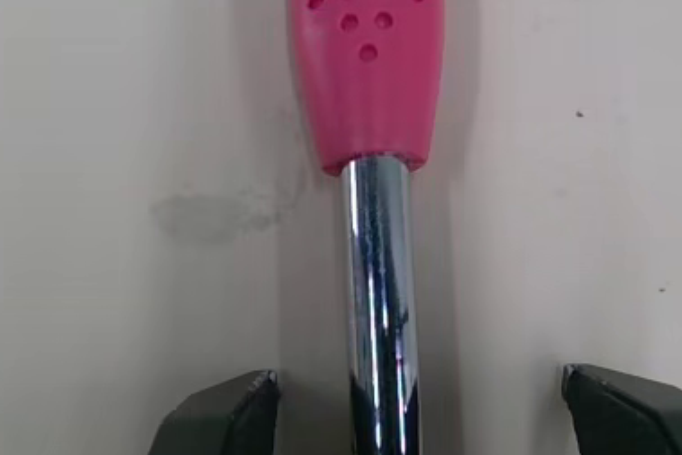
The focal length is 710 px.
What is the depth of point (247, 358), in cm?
10.1
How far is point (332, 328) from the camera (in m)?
0.102
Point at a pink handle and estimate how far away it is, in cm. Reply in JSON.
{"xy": [367, 8], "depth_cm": 9.7}
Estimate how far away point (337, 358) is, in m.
0.101
